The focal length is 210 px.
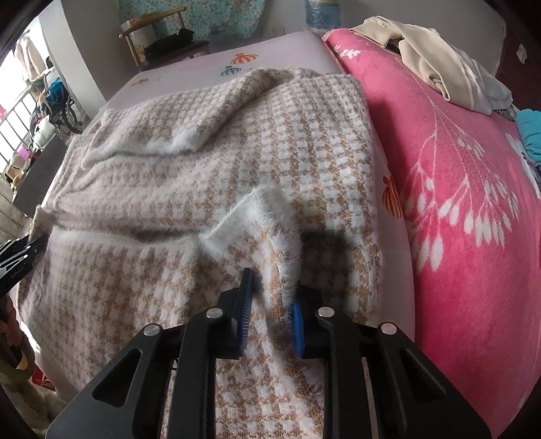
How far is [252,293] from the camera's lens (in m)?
0.101

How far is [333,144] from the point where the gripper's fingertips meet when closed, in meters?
0.105

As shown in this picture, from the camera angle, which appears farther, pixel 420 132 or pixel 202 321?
pixel 420 132

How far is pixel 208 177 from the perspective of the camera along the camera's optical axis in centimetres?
13.1

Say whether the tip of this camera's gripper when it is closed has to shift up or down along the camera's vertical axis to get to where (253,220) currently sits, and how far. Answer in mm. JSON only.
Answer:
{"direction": "up", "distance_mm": 38}

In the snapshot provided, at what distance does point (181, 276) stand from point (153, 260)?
2.5cm

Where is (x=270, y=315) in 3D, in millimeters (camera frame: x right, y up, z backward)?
(1, -47, -98)

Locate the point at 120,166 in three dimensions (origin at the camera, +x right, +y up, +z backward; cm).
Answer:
(-14.0, 5.4, -15.6)

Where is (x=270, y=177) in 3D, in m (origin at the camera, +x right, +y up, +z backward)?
(0.001, 0.029, -0.131)

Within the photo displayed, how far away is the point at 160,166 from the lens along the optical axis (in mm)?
154

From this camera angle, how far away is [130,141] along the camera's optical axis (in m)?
0.166

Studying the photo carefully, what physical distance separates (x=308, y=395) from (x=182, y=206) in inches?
5.19

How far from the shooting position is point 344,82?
16.5cm

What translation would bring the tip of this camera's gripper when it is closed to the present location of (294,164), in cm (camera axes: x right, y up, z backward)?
(1.6, 7.5, -0.5)

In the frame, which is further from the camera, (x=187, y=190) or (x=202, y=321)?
(x=187, y=190)

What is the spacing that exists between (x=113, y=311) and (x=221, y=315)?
10.4cm

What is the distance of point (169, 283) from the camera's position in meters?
0.114

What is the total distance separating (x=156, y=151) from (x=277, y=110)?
0.114 m

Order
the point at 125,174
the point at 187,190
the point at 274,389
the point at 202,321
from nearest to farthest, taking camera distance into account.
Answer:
the point at 202,321, the point at 274,389, the point at 187,190, the point at 125,174

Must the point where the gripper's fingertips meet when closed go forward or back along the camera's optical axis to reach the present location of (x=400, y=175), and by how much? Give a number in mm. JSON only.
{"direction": "forward", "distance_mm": 30}

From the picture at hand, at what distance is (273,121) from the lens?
158mm

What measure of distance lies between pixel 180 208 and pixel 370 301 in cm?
12.3

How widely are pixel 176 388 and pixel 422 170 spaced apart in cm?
21.3

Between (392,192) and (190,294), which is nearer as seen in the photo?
(190,294)

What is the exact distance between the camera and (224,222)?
111 mm

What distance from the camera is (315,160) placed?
13.6 centimetres

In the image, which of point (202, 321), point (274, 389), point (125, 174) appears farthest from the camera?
point (125, 174)
